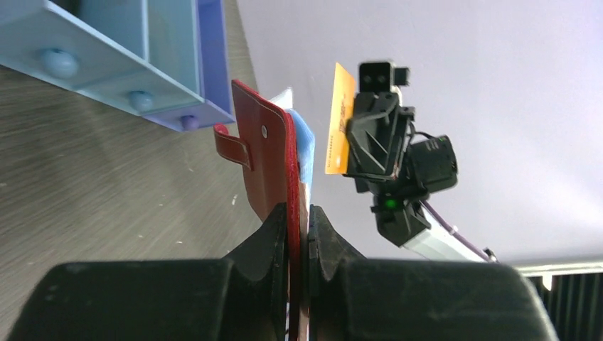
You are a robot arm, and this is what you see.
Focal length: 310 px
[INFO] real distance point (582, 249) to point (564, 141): 317 millimetres
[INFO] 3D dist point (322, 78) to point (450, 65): 286 millimetres
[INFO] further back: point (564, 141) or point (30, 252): point (564, 141)
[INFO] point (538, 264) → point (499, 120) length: 427 millimetres
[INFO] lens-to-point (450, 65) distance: 680 millimetres
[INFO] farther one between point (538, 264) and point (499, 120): point (538, 264)
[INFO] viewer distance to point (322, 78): 719 millimetres
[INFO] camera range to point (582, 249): 802 millimetres
